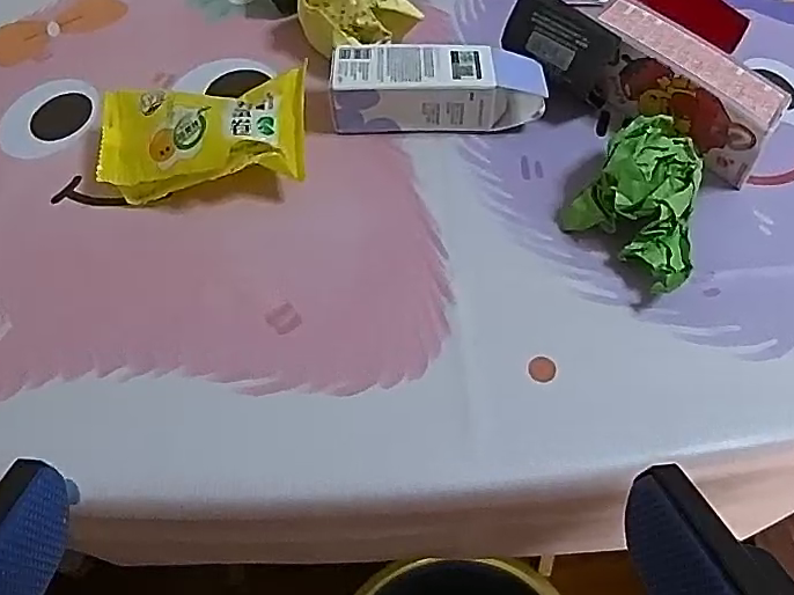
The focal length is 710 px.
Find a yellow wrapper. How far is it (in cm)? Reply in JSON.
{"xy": [162, 141], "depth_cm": 36.7}
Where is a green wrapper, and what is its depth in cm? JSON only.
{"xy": [645, 189], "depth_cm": 33.1}
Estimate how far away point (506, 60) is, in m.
0.382
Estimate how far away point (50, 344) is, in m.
0.332
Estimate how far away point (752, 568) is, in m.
0.083
